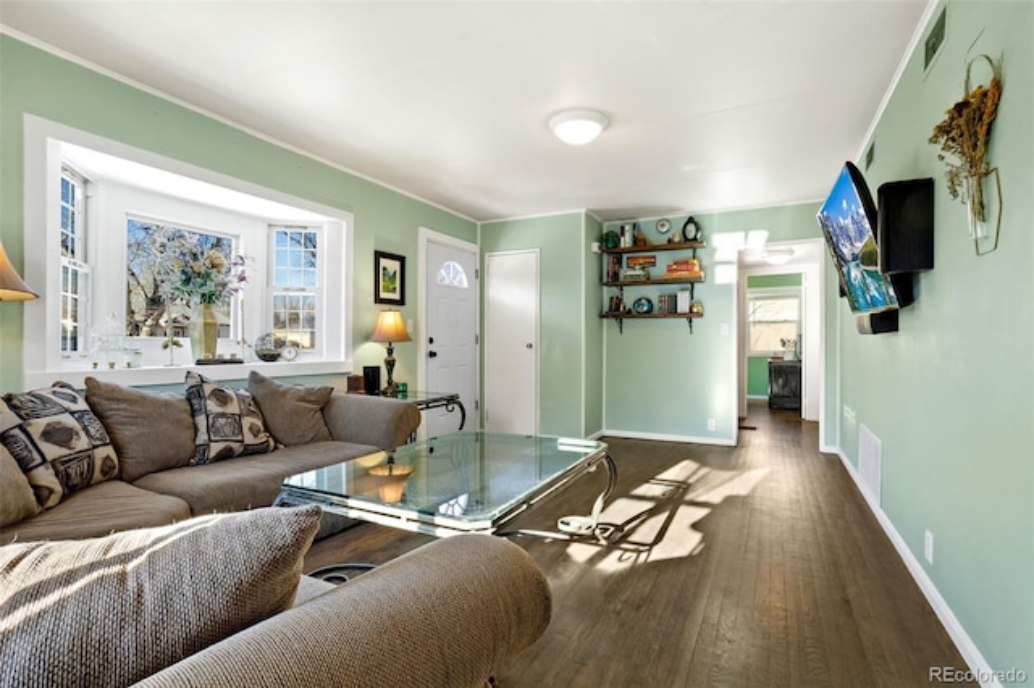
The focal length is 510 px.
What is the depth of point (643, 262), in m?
5.543
